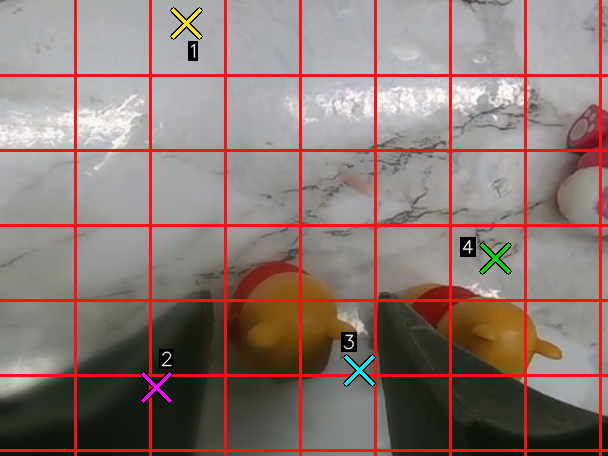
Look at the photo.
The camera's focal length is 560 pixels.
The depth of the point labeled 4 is one hundred eighty-four millimetres.
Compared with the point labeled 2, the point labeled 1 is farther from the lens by sixty-three millimetres.
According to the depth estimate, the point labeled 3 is one hundred seventy-five millimetres from the camera.
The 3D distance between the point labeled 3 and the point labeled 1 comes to one hundred seventeen millimetres.
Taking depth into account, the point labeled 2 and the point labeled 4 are one hundred twenty-seven millimetres apart.
